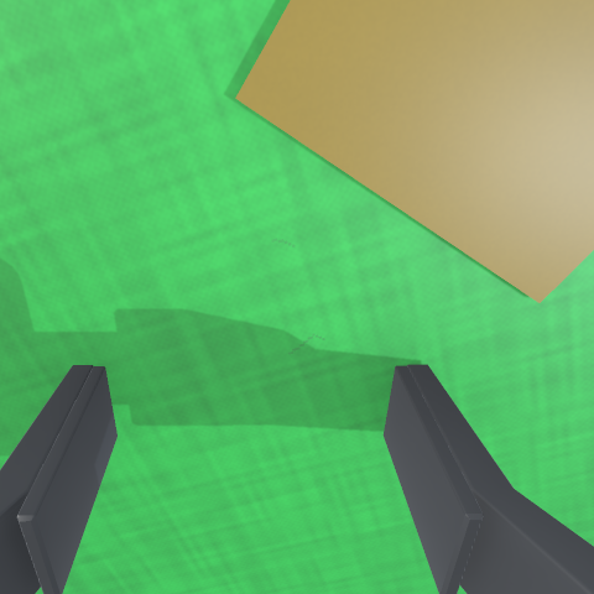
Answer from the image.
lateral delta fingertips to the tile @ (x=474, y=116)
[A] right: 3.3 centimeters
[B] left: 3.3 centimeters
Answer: A
